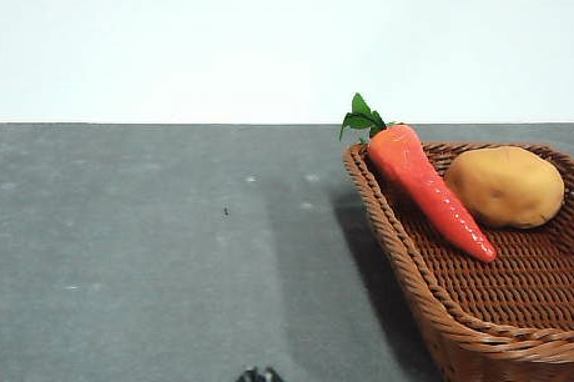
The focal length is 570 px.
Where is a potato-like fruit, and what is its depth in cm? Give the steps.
Pixel: (509, 187)
Endpoints: (504, 146), (504, 226)
Span in the image = 226 - 146 = 80 px
True span: about 6.4 cm
Distance = focal length * true span / span in the image = 570 * 6.4 / 80 = 45.6 cm
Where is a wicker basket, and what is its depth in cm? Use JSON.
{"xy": [515, 337], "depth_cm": 25.5}
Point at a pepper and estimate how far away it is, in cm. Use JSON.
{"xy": [396, 152], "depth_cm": 45.2}
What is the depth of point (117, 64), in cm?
68.9
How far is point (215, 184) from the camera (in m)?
0.562
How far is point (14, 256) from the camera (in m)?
0.426
